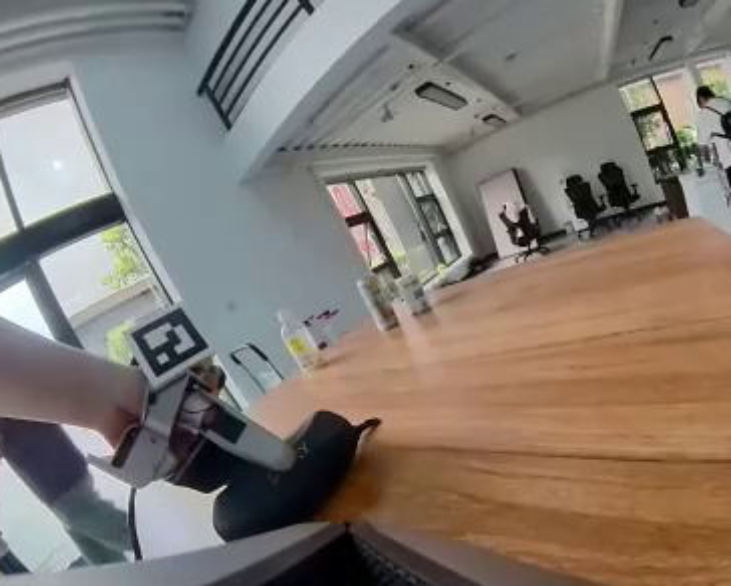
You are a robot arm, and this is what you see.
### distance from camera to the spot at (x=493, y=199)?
Roughly 5.410 m.

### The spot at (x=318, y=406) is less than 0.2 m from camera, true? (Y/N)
N.

